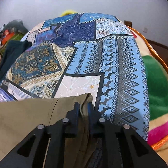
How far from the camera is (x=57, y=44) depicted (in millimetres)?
250

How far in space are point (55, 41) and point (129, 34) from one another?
0.892 feet

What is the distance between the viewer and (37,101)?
0.419 feet

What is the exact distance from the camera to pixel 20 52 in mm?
264

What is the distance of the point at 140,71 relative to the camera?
0.120m

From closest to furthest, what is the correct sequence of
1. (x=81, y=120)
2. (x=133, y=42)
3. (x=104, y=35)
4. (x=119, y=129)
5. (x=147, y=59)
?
(x=119, y=129) < (x=81, y=120) < (x=147, y=59) < (x=133, y=42) < (x=104, y=35)

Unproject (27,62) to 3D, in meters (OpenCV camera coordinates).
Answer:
(-0.163, -0.065, 0.182)

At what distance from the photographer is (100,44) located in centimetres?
20.5

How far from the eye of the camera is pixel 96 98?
0.129 metres

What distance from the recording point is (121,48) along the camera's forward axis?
16.4cm

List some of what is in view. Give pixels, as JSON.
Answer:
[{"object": "khaki pants", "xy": [13, 116]}, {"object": "dark garment", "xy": [11, 55]}]

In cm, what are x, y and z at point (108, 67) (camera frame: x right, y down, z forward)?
(5.0, -3.2, 15.3)

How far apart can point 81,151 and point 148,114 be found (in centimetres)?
10.6

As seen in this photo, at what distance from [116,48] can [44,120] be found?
8.43 inches

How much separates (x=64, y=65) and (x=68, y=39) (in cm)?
15.8

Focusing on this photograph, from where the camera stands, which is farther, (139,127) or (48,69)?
(48,69)

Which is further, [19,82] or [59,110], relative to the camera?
[19,82]

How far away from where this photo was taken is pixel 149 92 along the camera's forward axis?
0.335 ft
